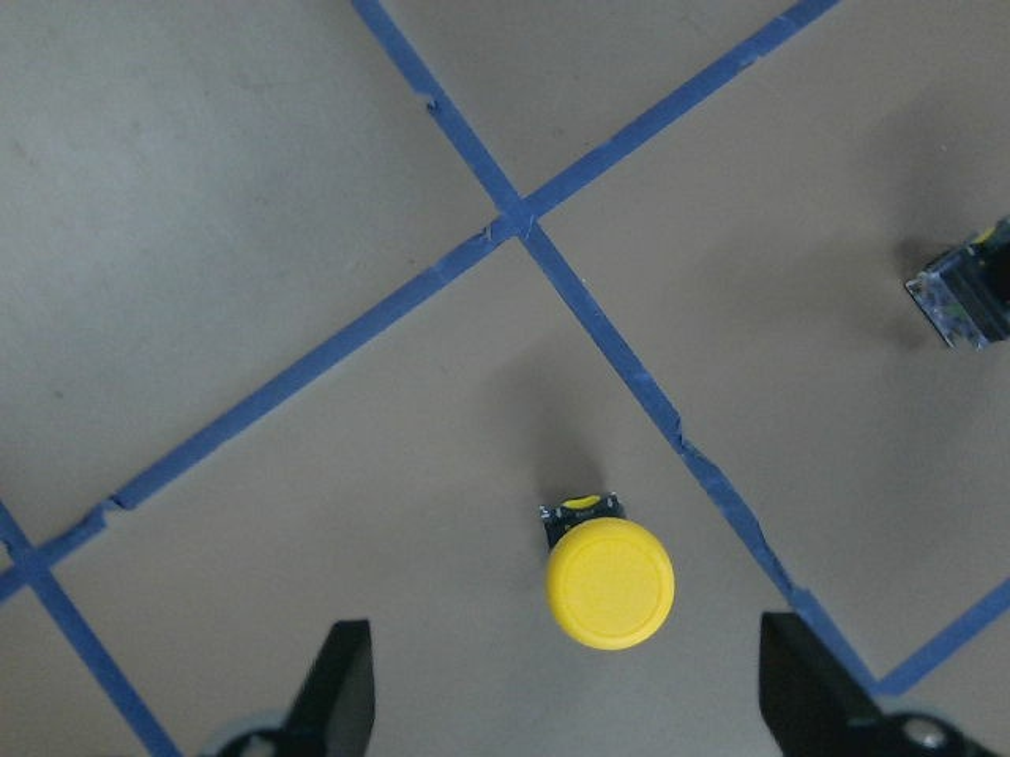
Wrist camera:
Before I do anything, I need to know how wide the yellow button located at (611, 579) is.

4.5cm.

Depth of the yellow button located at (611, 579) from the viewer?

25.7cm.

